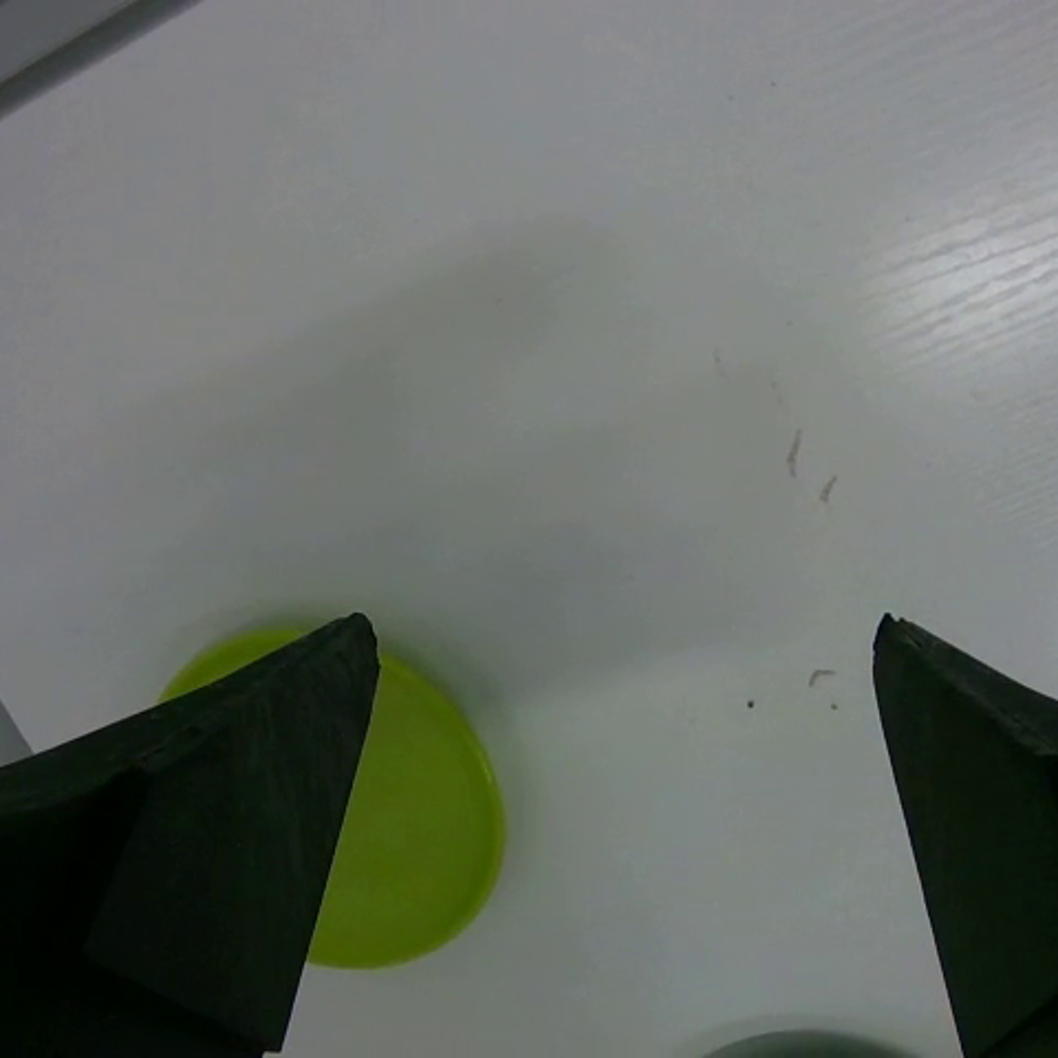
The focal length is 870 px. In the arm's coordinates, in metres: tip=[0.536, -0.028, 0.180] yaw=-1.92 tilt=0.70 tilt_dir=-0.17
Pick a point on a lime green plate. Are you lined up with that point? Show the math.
Lime green plate: at (415, 869)
Going straight down, the gripper lands at: (707, 498)
Error right in the picture ≈ -0.120 m
Error up in the picture ≈ -0.156 m
Picture right, in the arm's axes = (cos(yaw), sin(yaw)) = (cos(-1.92), sin(-1.92)) = (-0.342, -0.940)
Picture up, in the arm's axes = (-sin(yaw), cos(yaw)) = (0.940, -0.342)
Move = error right × picture right + error up × picture up = -0.120 × (-0.342, -0.940) + (-0.156) × (0.940, -0.342) = (-0.106, 0.166) m
Goal = tip + move = (0.536, -0.028) + (-0.106, 0.166) = (0.430, 0.138) m
Length of the move = √((-0.106)² + 0.166²) = 0.197 m
Lined up (within 0.02 m)? 0.197 ≥ 0.02, so no
